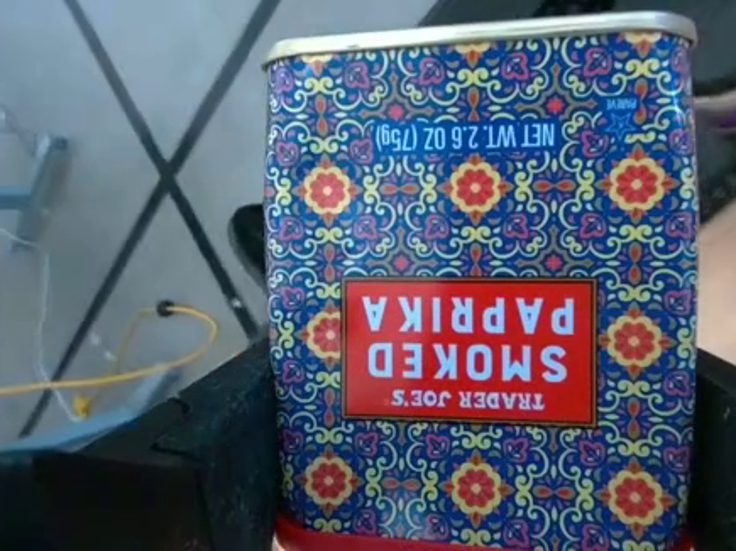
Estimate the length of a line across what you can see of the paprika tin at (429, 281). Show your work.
Physical size ≈ 6.1 cm
Edges: (268, 282), (694, 280)
Size in the image = √((694 - 268)² + (282 - 280)²) = 426 px
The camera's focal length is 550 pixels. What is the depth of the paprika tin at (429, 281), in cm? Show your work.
Depth = focal length · physical size / size in the image = 550 · 6.1 / 426 = 7.9 cm
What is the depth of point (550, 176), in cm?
7.5
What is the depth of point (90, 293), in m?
2.30
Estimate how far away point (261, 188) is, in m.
1.64
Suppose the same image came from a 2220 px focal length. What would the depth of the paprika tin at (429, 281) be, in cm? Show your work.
Depth = focal length · physical size / size in the image = 2220 · 6.1 / 426 = 31.8 cm
